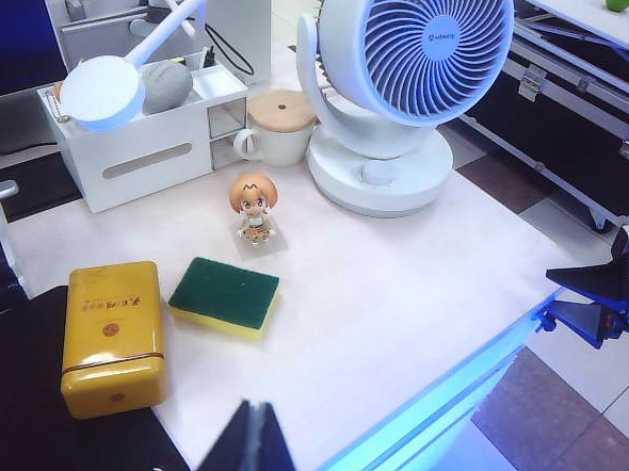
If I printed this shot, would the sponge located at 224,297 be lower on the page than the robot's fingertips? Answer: no
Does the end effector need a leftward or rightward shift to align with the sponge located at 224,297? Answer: left
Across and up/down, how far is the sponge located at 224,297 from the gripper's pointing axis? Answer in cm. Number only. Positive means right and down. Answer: (-7.9, 25.0)
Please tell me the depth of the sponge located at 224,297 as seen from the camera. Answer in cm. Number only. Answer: 52.1
